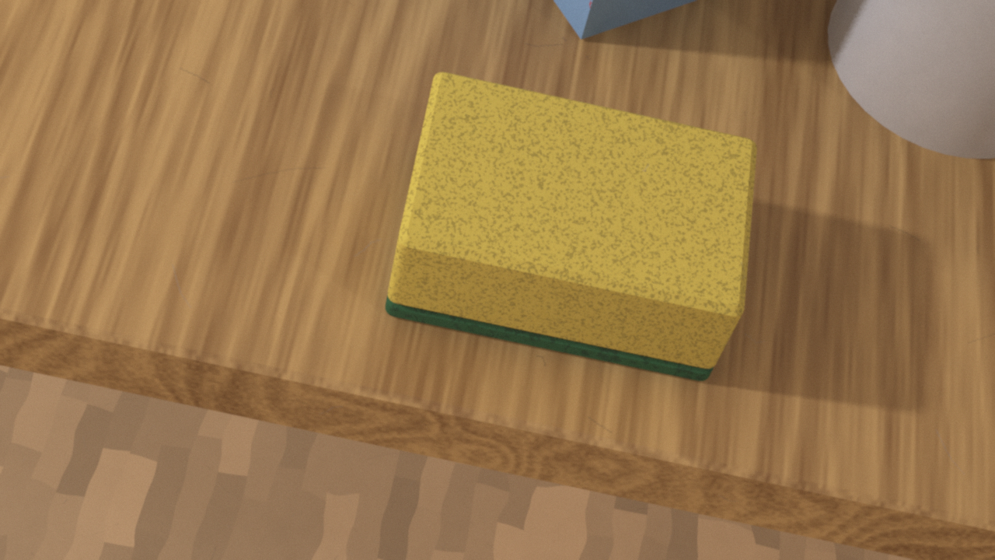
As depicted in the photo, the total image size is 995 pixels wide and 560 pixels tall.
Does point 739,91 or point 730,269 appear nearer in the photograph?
point 730,269

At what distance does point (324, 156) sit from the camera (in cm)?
49.2

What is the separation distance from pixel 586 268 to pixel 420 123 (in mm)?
90

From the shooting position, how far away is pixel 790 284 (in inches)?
19.43

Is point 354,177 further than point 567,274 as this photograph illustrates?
Yes

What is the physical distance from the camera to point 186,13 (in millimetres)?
513

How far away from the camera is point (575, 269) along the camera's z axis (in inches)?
17.28

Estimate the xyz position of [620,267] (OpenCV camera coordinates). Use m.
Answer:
(0.032, -0.003, 0.441)

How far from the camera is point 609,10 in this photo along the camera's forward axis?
0.525m

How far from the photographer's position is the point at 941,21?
0.491 m

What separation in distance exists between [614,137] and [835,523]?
0.123 meters

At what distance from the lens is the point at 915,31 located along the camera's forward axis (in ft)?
1.642

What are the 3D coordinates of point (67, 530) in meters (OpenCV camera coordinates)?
(-0.266, 0.155, 1.055)

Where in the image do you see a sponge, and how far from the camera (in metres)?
(575, 228), 0.446 metres

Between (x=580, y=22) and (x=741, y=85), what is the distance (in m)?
0.054

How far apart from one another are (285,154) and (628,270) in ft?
0.367

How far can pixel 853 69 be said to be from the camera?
531 millimetres
